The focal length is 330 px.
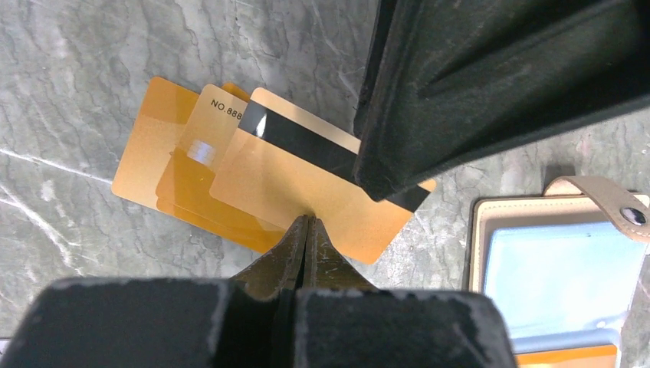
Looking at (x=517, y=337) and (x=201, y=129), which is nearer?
(x=201, y=129)

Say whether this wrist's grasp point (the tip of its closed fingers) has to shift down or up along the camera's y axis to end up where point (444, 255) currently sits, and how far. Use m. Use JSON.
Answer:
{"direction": "down", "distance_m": 0.019}

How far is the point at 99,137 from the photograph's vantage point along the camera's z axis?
0.137m

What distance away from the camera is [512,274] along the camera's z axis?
173 mm

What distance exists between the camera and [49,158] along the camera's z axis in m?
0.136

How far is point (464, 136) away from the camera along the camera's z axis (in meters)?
0.087

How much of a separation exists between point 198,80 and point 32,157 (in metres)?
0.075

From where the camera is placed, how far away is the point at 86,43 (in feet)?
0.425

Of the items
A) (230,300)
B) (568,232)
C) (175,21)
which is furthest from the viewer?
(568,232)

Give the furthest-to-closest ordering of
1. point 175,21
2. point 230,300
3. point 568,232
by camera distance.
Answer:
point 568,232 → point 175,21 → point 230,300

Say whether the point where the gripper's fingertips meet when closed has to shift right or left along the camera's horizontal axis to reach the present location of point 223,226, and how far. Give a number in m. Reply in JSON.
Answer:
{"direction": "left", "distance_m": 0.040}

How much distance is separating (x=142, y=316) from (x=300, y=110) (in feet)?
0.387

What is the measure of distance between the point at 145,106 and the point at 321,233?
0.090 m

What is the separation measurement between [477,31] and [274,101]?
0.280 ft

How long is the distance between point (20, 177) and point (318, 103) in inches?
5.05

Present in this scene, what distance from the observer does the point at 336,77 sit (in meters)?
0.147

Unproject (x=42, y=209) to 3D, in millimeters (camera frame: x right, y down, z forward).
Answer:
(-120, 10, 139)

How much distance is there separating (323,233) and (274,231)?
4.1 cm

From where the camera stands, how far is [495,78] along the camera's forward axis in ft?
0.254

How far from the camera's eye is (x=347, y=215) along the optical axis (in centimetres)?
15.4

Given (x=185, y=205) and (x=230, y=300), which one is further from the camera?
(x=185, y=205)

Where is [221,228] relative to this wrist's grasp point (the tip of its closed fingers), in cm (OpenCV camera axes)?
(-4.0, 0.2, 0.1)

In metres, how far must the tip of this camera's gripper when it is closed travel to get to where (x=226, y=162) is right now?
0.046

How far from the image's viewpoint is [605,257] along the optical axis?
17.6 cm

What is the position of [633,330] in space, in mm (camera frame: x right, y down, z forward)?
(195, 91, 207)

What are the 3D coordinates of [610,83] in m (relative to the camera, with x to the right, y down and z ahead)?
(0.062, -0.022, 0.071)

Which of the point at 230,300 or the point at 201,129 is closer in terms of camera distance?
the point at 230,300
